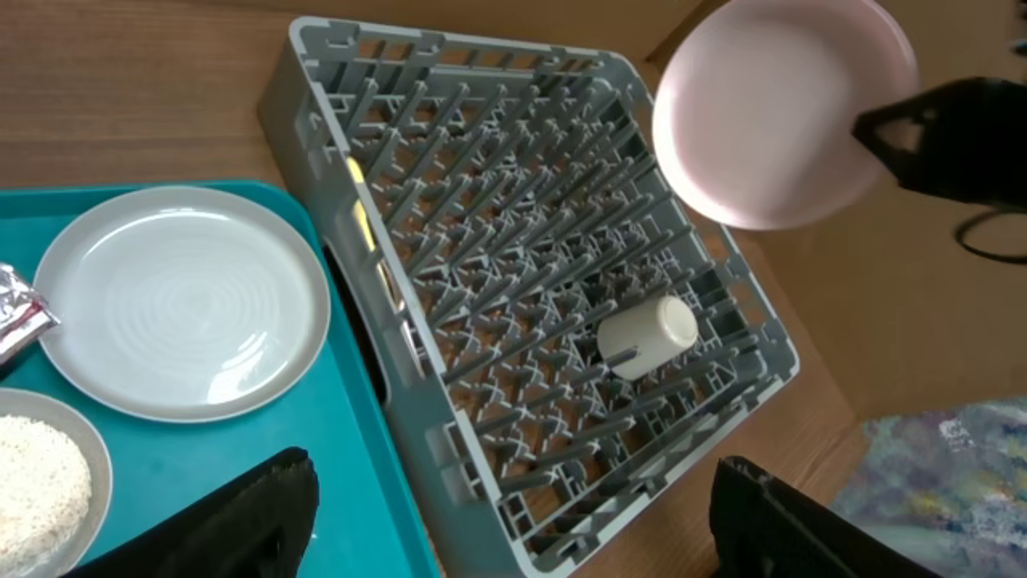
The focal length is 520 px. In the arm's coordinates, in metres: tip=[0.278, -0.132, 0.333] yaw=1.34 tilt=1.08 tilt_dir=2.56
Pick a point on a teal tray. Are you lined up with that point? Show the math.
Teal tray: at (177, 459)
Where the gripper would land, going straight down: (231, 555)
Error right in the image ≈ -0.049 m
Error up in the image ≈ 0.055 m
Image right, in the arm's axes = (cos(yaw), sin(yaw)) = (cos(1.34), sin(1.34)) = (0.229, 0.973)
Image up, in the arm's axes = (-sin(yaw), cos(yaw)) = (-0.973, 0.229)
Move = error right · image right + error up · image up = -0.049 · (0.229, 0.973) + 0.055 · (-0.973, 0.229) = (-0.065, -0.035) m
Goal = tip + move = (0.278, -0.132) + (-0.065, -0.035) = (0.213, -0.167) m
Distance to move = √((-0.065)² + (-0.035)²) = 0.074 m
Lined up (within 0.02 m)? 0.074 ≥ 0.02, so no
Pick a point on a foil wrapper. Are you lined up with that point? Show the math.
Foil wrapper: at (26, 318)
Where the gripper would land, going straight down: (231, 555)
Error right in the image ≈ -0.147 m
Error up in the image ≈ 0.118 m
Image right, in the arm's axes = (cos(yaw), sin(yaw)) = (cos(1.34), sin(1.34)) = (0.229, 0.973)
Image up, in the arm's axes = (-sin(yaw), cos(yaw)) = (-0.973, 0.229)
Move = error right · image right + error up · image up = -0.147 · (0.229, 0.973) + 0.118 · (-0.973, 0.229) = (-0.148, -0.116) m
Goal = tip + move = (0.278, -0.132) + (-0.148, -0.116) = (0.130, -0.248) m
Distance to move = √((-0.148)² + (-0.116)²) = 0.188 m
Lined up (within 0.02 m)? 0.188 ≥ 0.02, so no
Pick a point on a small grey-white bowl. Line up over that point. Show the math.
Small grey-white bowl: at (26, 403)
Where the gripper would land, going straight down: (231, 555)
Error right in the image ≈ -0.131 m
Error up in the image ≈ 0.071 m
Image right, in the arm's axes = (cos(yaw), sin(yaw)) = (cos(1.34), sin(1.34)) = (0.229, 0.973)
Image up, in the arm's axes = (-sin(yaw), cos(yaw)) = (-0.973, 0.229)
Move = error right · image right + error up · image up = -0.131 · (0.229, 0.973) + 0.071 · (-0.973, 0.229) = (-0.099, -0.111) m
Goal = tip + move = (0.278, -0.132) + (-0.099, -0.111) = (0.179, -0.243) m
Distance to move = √((-0.099)² + (-0.111)²) = 0.149 m
Lined up to begin with (within 0.02 m)? 0.149 ≥ 0.02, so no
